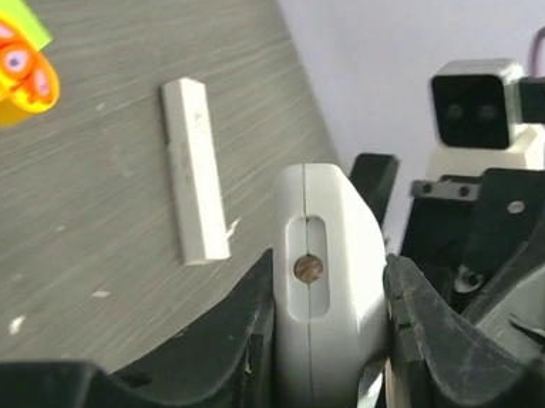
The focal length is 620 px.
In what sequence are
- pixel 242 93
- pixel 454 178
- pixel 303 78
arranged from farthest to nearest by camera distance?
pixel 303 78, pixel 242 93, pixel 454 178

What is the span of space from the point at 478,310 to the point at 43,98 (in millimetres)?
292

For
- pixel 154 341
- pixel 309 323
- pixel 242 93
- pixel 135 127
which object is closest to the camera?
pixel 309 323

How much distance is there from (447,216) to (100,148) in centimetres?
26.6

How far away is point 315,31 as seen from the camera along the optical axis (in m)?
0.779

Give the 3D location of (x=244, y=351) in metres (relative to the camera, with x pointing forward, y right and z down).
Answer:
(0.087, -0.004, 0.021)

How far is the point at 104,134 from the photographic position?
1.519ft

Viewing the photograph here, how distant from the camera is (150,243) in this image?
474mm

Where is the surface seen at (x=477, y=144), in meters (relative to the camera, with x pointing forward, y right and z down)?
(0.305, 0.105, -0.031)

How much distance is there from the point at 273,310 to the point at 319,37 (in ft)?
2.338

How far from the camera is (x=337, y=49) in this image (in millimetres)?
776

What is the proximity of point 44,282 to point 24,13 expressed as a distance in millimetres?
165

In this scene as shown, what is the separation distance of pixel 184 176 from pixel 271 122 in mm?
197

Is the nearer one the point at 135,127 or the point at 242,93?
the point at 135,127

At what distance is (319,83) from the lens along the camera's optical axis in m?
0.800

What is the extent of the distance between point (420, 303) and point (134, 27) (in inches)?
18.42

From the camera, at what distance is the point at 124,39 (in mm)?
506

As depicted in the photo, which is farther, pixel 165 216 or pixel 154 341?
pixel 165 216

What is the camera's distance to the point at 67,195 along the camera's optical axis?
0.421 m

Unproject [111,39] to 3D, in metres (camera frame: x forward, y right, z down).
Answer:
(0.493, -0.124, -0.129)

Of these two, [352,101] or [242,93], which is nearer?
[242,93]

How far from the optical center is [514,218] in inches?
10.41

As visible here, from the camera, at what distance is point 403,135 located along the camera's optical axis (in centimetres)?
78.6
